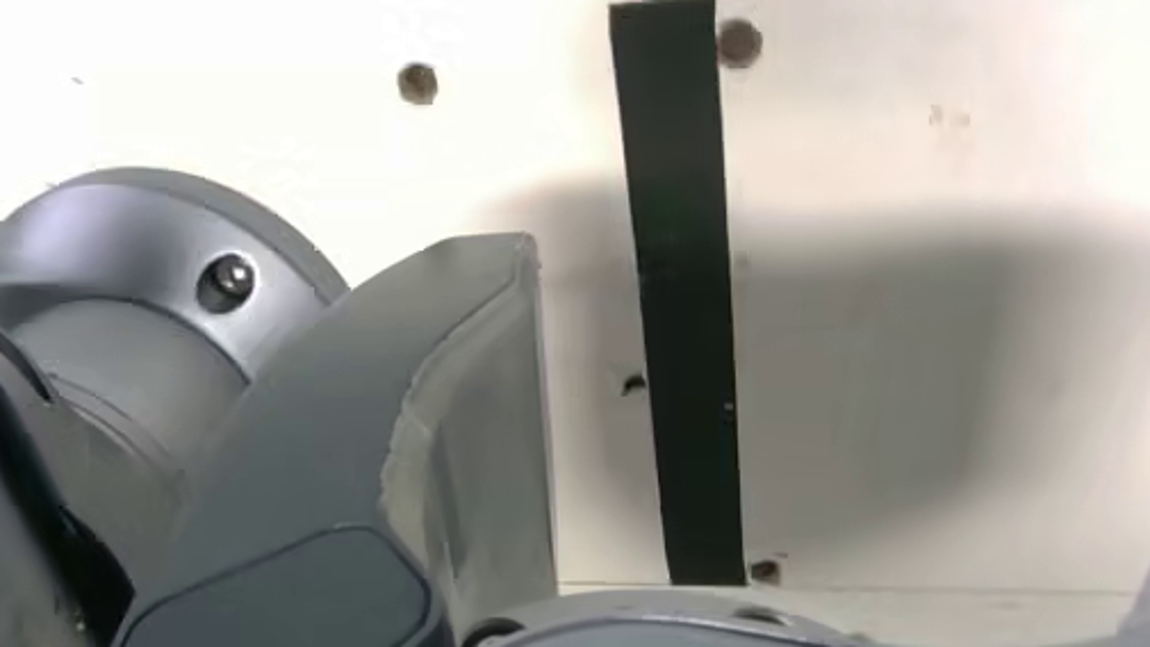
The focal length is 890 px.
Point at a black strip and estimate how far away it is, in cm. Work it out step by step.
Location: (666, 78)
Opposite edges: (641, 295), (729, 289)
Apparent size = √((729 - 641)² + (295 - 289)²) = 88 px
Physical size ≈ 1.9 cm
Distance from the camera = focal length · physical size / apparent size = 890 · 1.9 / 88 = 19.2 cm
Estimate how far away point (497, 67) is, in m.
0.179
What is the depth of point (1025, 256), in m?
0.180
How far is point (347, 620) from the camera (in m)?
0.067
